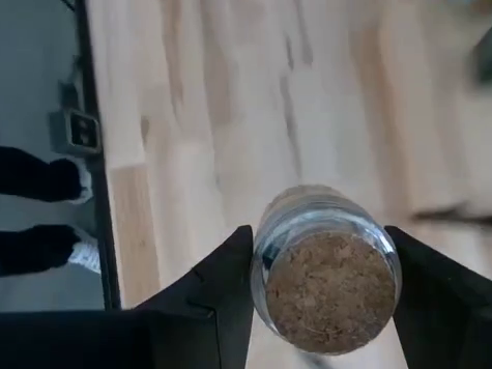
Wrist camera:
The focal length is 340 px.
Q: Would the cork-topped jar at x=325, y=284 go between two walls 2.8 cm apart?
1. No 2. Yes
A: 1.
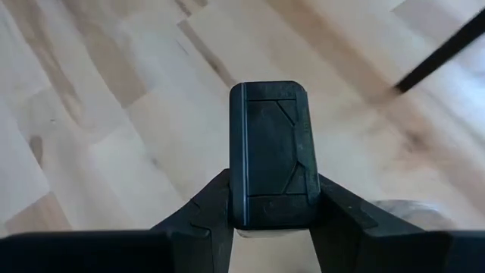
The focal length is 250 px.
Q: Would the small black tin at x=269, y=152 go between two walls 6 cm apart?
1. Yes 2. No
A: 1.
